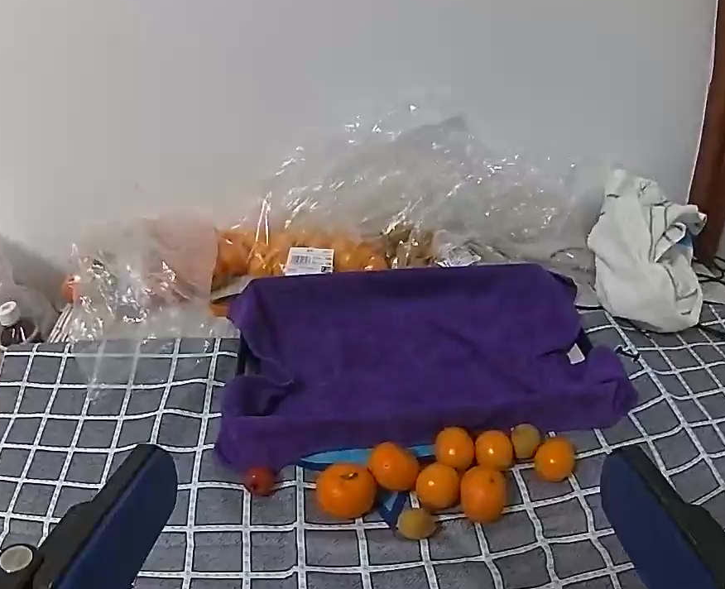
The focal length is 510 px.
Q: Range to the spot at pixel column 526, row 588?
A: 28.4cm
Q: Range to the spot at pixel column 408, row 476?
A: 35.0cm
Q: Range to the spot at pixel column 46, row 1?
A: 48.0cm
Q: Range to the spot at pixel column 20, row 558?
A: 6.3cm
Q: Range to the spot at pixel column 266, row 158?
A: 63.8cm
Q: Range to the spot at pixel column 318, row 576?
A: 29.9cm
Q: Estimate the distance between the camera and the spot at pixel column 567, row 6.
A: 56.3cm
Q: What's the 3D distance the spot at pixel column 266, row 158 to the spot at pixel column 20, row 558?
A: 62.0cm
